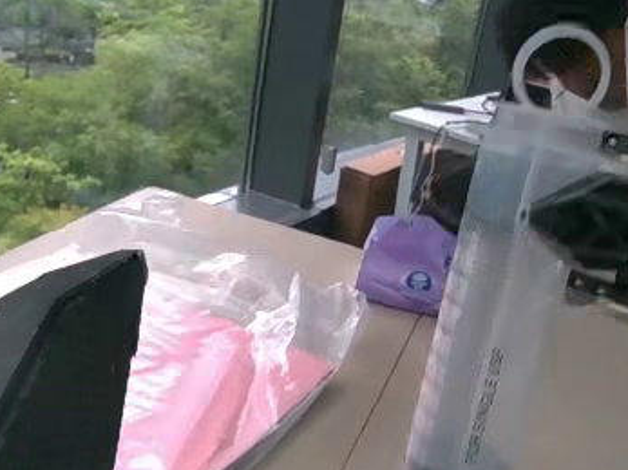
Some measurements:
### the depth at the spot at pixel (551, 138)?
0.211 metres, roughly.

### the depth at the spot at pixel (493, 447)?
0.222 metres, roughly.

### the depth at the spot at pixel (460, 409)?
0.221 metres, roughly.

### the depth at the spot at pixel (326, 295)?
0.594 metres, roughly.

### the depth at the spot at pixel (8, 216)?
1.096 metres, roughly.

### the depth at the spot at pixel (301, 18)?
1.334 metres, roughly.

